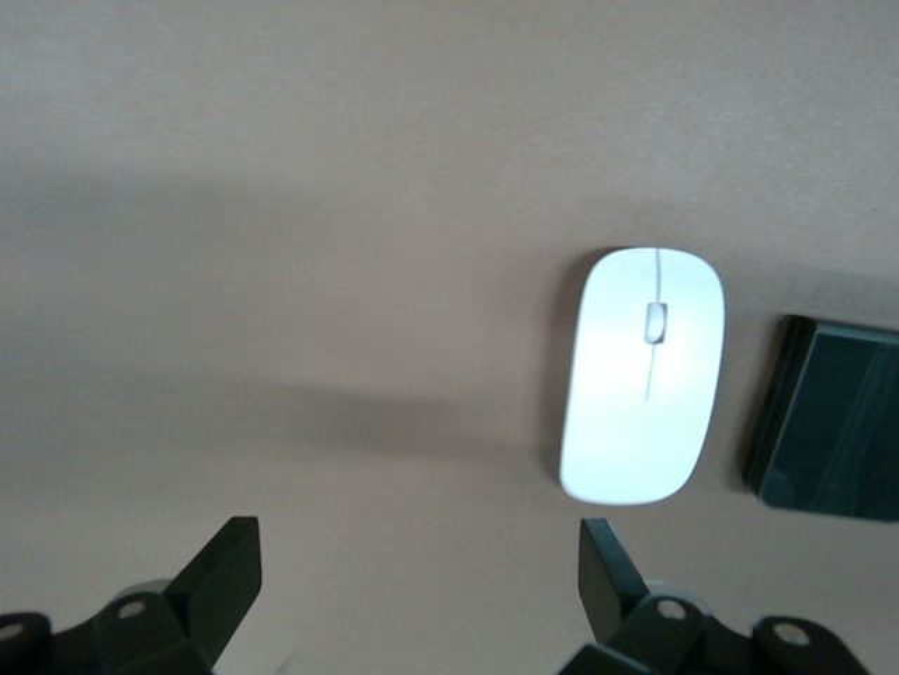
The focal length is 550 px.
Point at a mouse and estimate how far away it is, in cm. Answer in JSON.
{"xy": [651, 315], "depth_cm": 20.1}
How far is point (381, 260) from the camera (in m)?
0.218
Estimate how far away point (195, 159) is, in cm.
20.7
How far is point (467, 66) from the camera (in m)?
0.198
